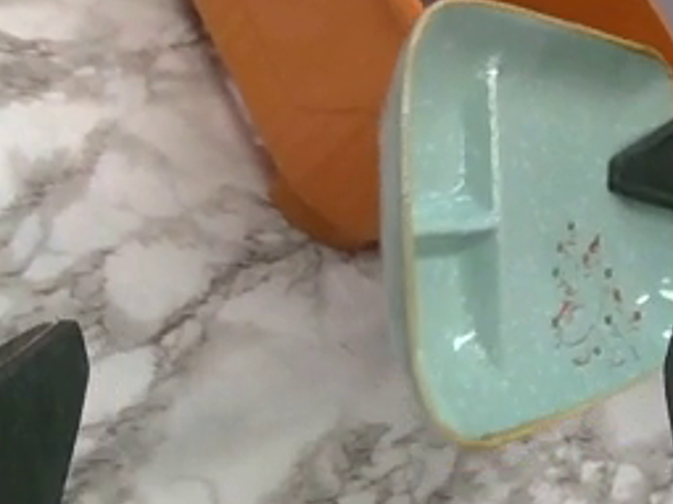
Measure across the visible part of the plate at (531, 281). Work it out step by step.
Physical size ~ 13.9 cm
Opposite edges: (528, 15), (539, 424)
Size in the image = sqrt((539 - 528)**2 + (424 - 15)**2) = 409 px
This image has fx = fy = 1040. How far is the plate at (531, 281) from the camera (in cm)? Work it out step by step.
Distance from the camera = focal length * physical size / size in the image = 1040 * 13.9 / 409 = 35.3 cm
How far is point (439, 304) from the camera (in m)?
0.329
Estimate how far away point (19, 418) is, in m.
0.126
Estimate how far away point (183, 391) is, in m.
0.505
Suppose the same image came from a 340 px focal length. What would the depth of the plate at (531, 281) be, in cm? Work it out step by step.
Distance from the camera = focal length * physical size / size in the image = 340 * 13.9 / 409 = 11.6 cm
